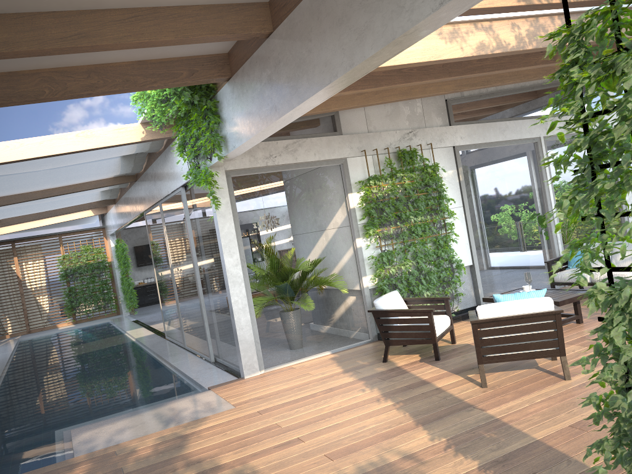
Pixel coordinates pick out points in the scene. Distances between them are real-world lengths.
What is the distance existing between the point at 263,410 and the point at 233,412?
0.34 metres

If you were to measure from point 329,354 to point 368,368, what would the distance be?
1.15 metres

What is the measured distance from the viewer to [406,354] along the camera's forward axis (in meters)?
6.76

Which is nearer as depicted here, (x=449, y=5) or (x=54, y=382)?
(x=449, y=5)

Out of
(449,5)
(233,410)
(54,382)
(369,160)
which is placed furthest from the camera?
(54,382)

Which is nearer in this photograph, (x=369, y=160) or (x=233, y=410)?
(x=233, y=410)

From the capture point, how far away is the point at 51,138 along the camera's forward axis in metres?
7.31

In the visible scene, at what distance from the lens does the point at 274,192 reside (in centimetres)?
733

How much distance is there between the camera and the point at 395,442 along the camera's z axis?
418cm

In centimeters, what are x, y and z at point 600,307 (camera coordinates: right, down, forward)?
(118, 29, 226)

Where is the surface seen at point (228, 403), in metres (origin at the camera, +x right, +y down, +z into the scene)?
(-0.96, 1.82, 6.00)

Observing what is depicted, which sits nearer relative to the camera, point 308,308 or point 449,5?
point 449,5

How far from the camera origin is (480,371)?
5106 millimetres

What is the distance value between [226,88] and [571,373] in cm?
444

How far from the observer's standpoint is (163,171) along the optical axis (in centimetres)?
921

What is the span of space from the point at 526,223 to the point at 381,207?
3040 mm

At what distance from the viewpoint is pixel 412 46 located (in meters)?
5.63

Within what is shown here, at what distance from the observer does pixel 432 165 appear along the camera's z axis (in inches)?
328

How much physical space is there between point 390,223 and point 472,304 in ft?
6.88

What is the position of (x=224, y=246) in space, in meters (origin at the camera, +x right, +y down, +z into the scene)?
(-1.16, 0.12, 6.92)

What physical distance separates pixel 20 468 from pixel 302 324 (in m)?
3.55

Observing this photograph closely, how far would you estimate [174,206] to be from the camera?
899 cm

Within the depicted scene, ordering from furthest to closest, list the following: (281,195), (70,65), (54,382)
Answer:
(54,382)
(281,195)
(70,65)
